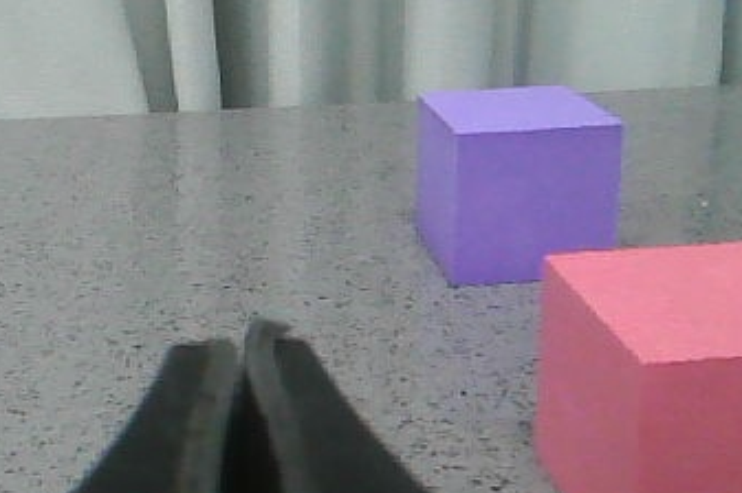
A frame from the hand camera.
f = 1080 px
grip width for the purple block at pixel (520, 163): 7.9 cm.
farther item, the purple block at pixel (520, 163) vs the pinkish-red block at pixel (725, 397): The purple block.
